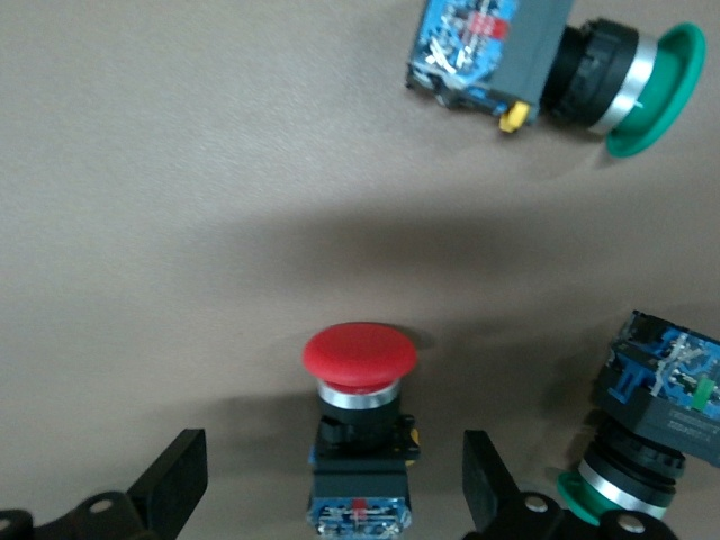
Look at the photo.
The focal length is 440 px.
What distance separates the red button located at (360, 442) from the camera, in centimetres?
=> 15.3
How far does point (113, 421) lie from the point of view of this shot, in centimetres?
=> 17.9
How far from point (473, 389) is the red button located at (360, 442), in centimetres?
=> 5.2
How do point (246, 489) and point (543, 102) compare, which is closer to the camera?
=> point (543, 102)
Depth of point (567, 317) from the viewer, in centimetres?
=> 16.9
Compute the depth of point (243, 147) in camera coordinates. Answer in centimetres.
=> 15.6
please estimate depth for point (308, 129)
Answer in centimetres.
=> 15.4
